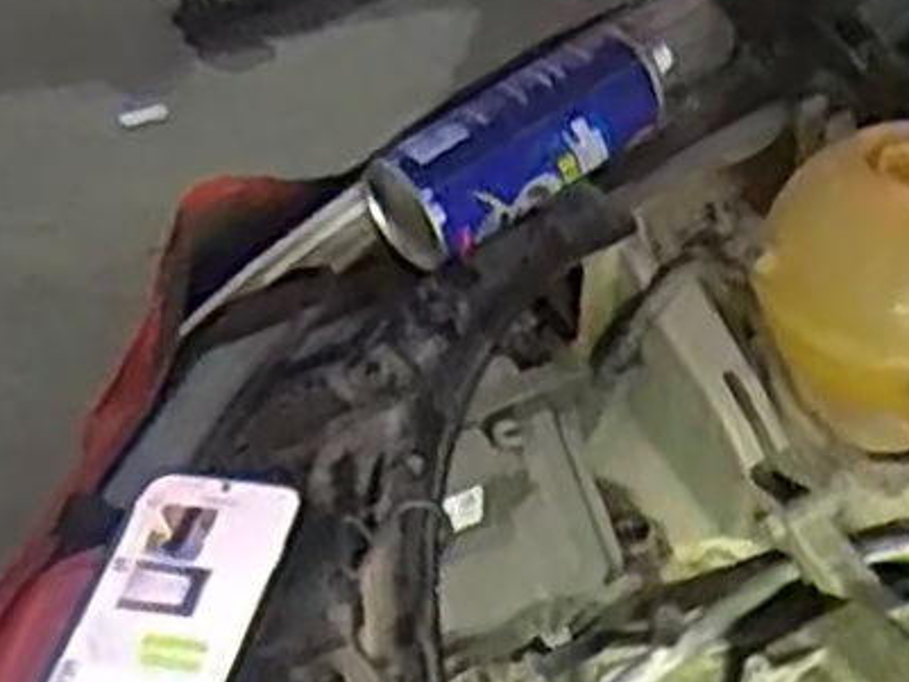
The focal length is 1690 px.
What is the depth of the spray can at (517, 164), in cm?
90.0
